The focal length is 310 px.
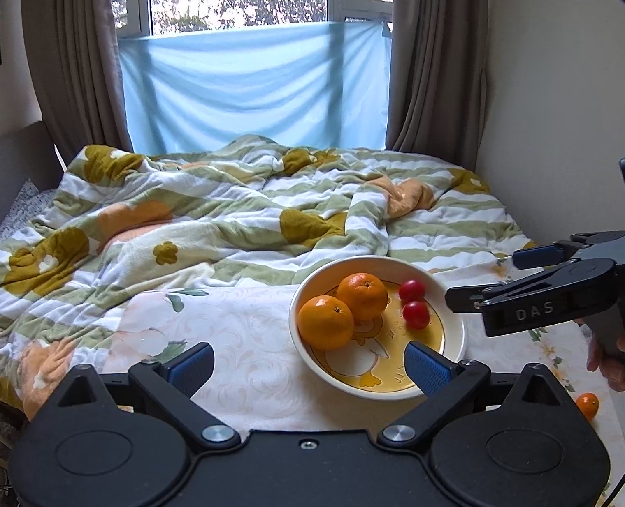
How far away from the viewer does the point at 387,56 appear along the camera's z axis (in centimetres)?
121.4

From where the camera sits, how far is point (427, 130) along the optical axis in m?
1.274

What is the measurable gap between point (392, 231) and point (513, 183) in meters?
0.652

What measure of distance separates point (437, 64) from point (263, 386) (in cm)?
136.8

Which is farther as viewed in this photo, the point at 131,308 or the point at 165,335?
the point at 131,308

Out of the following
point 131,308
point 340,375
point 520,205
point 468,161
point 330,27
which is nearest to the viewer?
point 340,375

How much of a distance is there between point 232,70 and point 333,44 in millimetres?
474

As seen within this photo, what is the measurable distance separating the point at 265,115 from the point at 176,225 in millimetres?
862

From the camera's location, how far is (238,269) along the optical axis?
2.238 ft

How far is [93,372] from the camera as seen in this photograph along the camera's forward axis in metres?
0.075

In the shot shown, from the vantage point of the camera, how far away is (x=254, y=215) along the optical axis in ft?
2.561

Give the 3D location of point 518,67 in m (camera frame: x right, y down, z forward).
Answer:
(0.786, -0.732, 0.816)

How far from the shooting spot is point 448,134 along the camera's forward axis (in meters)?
1.293

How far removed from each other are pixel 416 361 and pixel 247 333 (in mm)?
249

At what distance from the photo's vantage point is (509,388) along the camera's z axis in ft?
0.257

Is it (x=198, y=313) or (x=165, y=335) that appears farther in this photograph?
(x=198, y=313)

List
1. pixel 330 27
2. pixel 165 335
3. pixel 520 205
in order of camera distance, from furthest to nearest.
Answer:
1. pixel 330 27
2. pixel 520 205
3. pixel 165 335

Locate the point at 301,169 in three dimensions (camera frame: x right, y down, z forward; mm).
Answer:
(-40, -310, 1096)

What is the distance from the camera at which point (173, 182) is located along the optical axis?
81.5cm

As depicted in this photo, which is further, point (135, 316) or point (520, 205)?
point (520, 205)

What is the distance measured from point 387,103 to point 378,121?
0.111m

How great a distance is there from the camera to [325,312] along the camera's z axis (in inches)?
11.46

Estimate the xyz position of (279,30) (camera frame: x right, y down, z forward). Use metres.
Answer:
(-0.140, -1.009, 1.107)
